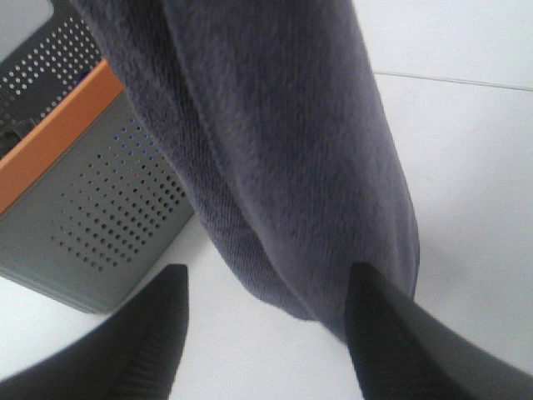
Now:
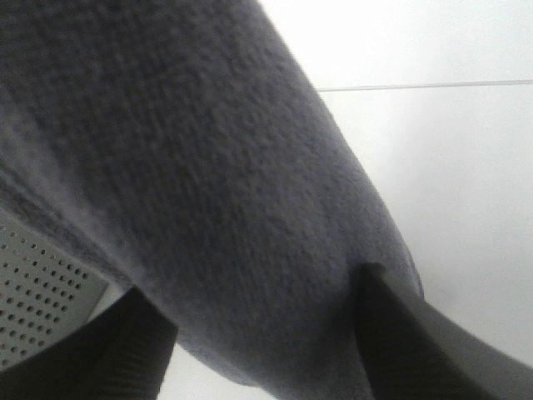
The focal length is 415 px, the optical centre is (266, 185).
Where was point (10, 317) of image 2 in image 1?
[113, 217]
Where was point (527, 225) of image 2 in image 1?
out of view
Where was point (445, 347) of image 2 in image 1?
on the gripper
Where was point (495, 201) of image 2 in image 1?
out of view
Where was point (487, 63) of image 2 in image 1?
out of view
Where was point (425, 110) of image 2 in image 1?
[519, 103]
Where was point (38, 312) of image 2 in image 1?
[134, 219]
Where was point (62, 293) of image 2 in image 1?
[154, 208]
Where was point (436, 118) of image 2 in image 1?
[530, 114]
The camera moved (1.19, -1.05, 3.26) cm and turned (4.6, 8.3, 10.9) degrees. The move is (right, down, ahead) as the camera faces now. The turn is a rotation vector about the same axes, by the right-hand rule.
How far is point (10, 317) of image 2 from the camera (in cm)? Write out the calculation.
Match in image 1: (113, 217)
Lens distortion: small
Without the rotation = (113, 217) rotated by (-4.6, -8.3, -10.9) degrees = (51, 291)
Disparity in x = 51 - 10 = 41 px
Pixels from centre = 51 - 266 = -215 px
Depth = (focal length * move right - pixels from centre * move ahead) / disparity = (415 * 1.19 - (-215) * 3.26) / 41 = (493.85 - (-700.9)) / 41 = 1194.75 / 41 = 29.1 cm
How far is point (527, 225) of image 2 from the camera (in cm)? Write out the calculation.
Match in image 1: out of view, so can't triangulate
Depth ~ 30.5 cm
